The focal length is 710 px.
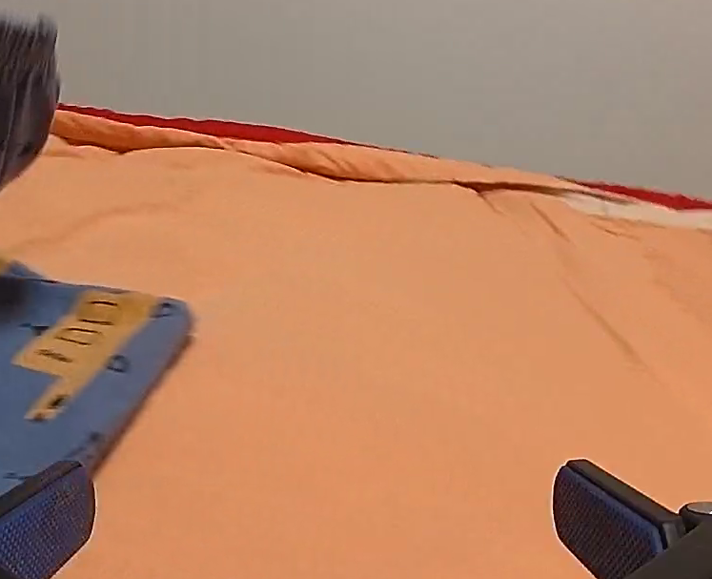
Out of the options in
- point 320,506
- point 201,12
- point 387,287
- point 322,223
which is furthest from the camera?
point 201,12

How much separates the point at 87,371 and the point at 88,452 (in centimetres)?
4.6

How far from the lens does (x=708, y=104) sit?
153.8 centimetres

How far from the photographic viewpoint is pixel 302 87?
4.921 ft

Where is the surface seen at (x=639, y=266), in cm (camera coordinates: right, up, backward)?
(20.2, 1.7, -48.1)

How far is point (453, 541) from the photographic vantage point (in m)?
0.208

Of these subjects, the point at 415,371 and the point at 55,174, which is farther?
the point at 55,174

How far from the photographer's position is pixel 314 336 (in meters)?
0.319

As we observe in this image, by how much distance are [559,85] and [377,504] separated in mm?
1469

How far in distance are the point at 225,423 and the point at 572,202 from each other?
468 mm

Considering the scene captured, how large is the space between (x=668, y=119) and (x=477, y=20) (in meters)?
0.523

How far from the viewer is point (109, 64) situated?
1.454 meters

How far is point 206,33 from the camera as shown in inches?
56.81

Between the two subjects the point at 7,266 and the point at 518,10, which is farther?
the point at 518,10

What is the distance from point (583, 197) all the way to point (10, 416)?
0.556m

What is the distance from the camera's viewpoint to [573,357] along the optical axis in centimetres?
33.4

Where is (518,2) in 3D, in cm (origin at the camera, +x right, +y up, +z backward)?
(35.9, 62.6, -144.1)

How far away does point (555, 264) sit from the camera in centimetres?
45.5

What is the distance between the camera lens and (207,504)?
0.208 metres

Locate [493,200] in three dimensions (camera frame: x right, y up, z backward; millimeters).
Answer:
(114, 74, -583)

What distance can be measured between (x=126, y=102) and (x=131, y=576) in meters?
1.476

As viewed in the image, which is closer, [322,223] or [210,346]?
[210,346]

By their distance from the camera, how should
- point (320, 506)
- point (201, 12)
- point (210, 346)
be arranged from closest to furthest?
point (320, 506)
point (210, 346)
point (201, 12)
